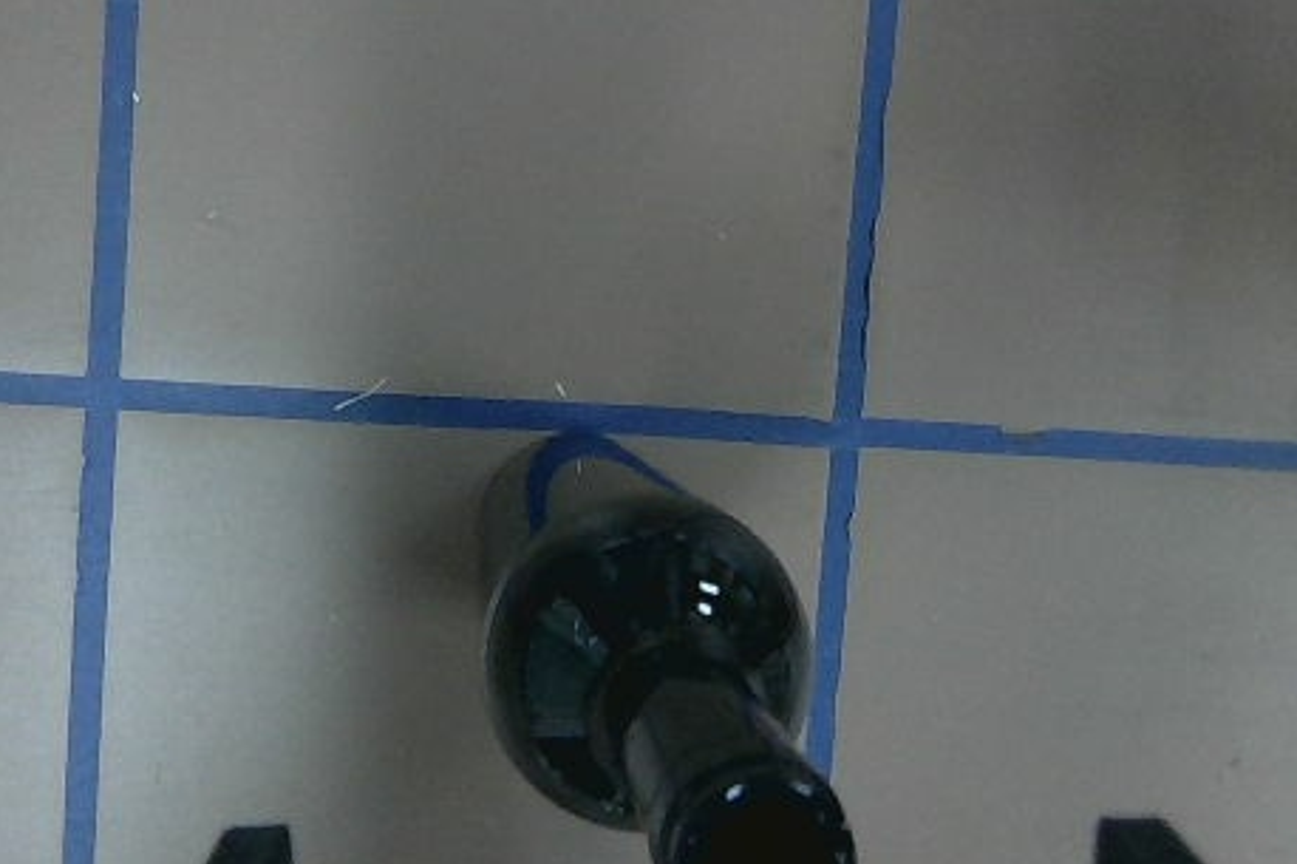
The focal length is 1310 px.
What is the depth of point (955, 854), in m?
0.454
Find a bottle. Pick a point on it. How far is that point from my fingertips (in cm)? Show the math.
Where the fingertips would meet: pixel (683, 851), depth: about 16.0 cm
Bottle: pixel (647, 633), depth: about 25.3 cm
Ahead = object depth - fingertip depth = 25.3 - 16.0 = 9.3 cm
Right of the fingertips: about 0.0 cm
Down from the fingertips: about -0.8 cm
Straight-line distance = sqrt(ahead^2 + right^2 + down^2) = sqrt(9.3^2 + 0.0^2 + (-0.8)^2) = 9.3 cm
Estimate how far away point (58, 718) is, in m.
0.417
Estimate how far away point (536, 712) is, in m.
0.266
